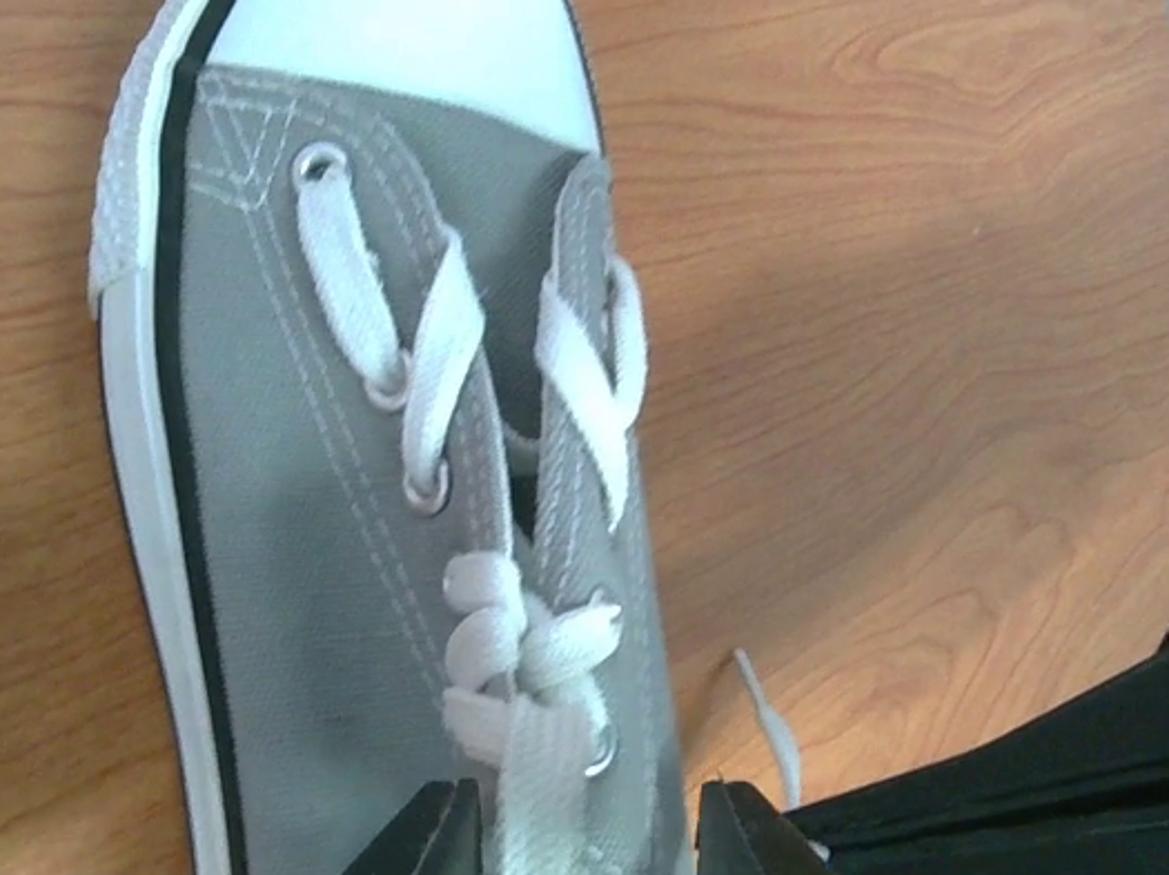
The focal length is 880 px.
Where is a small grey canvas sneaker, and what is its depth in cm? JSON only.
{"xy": [364, 295], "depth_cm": 12.7}
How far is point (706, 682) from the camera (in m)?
0.210
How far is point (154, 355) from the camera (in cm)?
12.8
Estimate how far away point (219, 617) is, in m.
0.126
